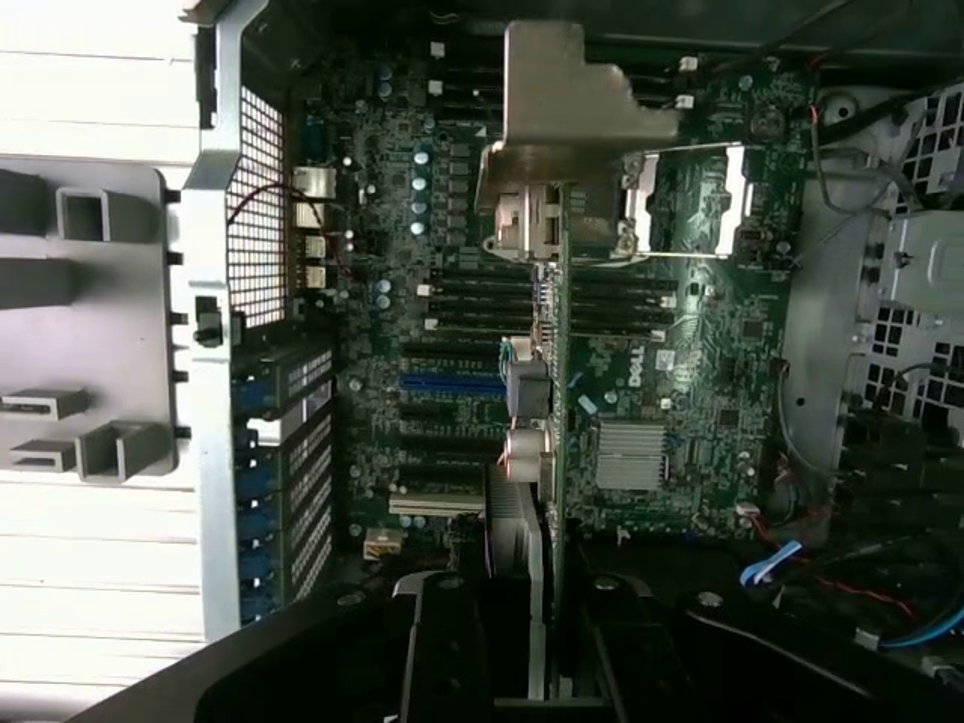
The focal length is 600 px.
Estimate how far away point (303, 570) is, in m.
0.33
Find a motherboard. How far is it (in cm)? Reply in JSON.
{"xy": [660, 339], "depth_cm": 35.8}
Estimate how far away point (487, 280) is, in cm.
36.9
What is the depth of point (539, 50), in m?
0.09
